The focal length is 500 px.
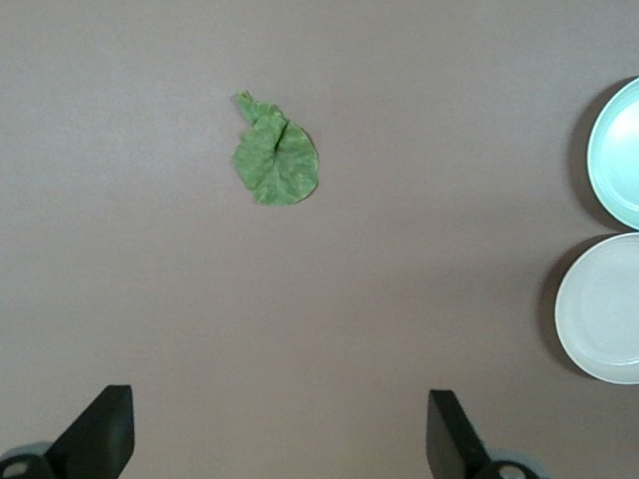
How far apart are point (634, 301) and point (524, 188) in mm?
207

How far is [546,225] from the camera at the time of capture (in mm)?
639

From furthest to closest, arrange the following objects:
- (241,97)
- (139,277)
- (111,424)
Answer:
(139,277) → (241,97) → (111,424)

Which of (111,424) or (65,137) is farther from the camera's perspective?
(65,137)

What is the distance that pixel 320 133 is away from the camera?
0.623 metres

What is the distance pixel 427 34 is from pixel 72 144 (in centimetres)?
46.6

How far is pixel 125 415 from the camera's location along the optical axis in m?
0.145

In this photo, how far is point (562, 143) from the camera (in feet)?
2.040

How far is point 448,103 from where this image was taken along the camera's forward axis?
0.615m

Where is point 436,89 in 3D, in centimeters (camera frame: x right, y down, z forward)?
(14.4, -18.6, 61.3)

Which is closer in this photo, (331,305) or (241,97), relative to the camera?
(241,97)

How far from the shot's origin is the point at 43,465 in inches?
4.26

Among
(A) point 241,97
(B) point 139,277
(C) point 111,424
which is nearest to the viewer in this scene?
(C) point 111,424

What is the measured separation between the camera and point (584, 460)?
69.0cm

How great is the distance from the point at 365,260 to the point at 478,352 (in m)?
0.196

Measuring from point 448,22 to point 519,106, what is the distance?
0.443 ft

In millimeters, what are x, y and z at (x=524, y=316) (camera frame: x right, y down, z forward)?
(269, 100, 659)

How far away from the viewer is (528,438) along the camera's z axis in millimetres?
686

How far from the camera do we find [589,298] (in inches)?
25.44

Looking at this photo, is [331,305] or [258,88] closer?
[258,88]

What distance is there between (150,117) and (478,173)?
1.378 feet

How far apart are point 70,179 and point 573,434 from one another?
0.751m

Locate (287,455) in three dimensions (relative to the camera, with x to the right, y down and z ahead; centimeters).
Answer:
(-4.4, 29.7, 69.4)
